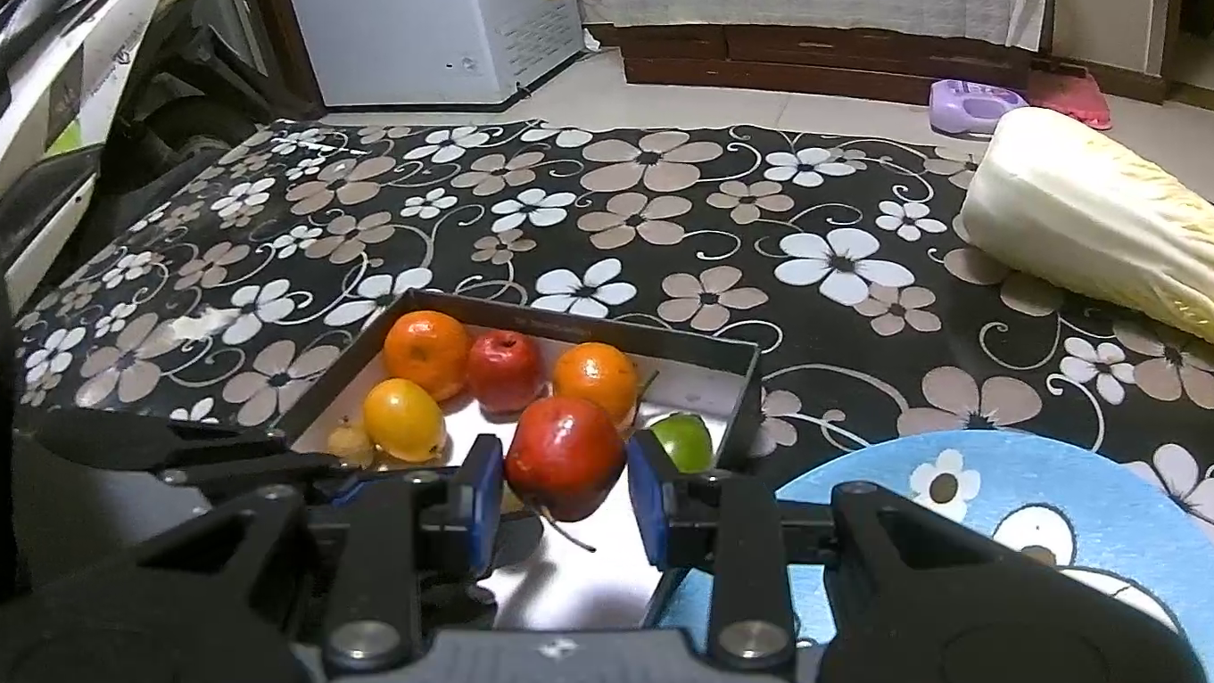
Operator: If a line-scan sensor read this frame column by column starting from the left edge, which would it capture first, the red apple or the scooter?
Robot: the scooter
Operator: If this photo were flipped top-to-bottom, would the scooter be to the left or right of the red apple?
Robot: left
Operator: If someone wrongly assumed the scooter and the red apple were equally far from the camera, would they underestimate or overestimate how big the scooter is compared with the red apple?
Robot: underestimate
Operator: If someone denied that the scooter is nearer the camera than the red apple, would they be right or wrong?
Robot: right
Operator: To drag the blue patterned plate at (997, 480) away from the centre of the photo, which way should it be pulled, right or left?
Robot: right
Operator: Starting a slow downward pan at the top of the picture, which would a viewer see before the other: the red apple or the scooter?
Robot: the scooter
